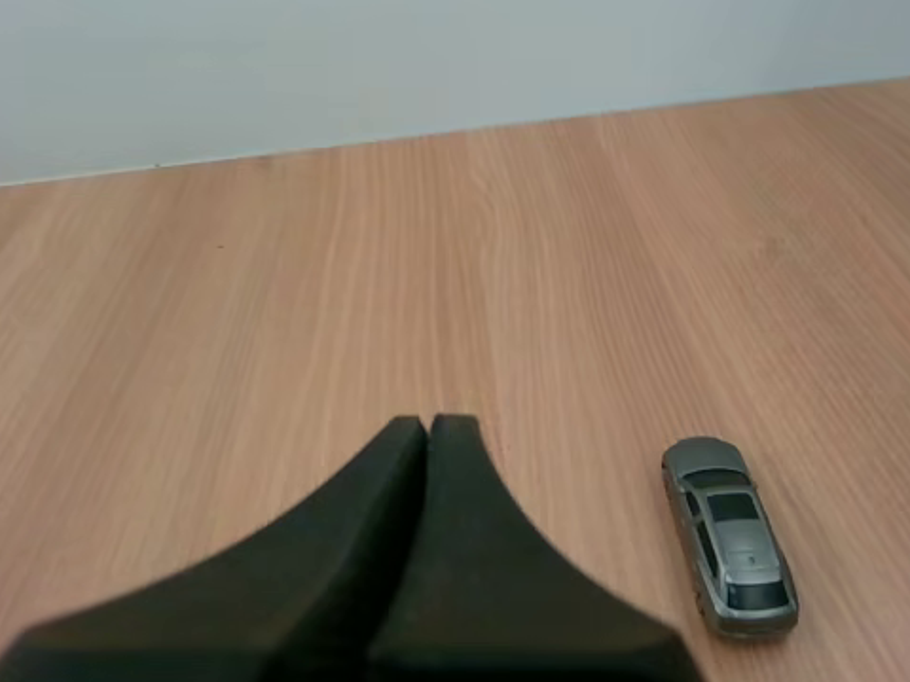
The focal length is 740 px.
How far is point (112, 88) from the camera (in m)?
0.445
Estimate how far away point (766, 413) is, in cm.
27.9
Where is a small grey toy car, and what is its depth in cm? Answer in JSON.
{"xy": [744, 580], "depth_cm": 20.6}
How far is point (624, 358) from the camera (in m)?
0.308
